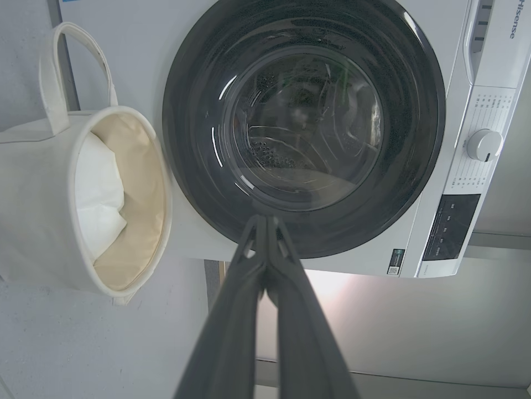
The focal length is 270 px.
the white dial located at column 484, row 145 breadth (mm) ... 50
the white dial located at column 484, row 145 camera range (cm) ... 44.0
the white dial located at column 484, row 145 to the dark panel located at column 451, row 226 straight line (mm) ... 164
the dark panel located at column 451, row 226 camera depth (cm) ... 51.8
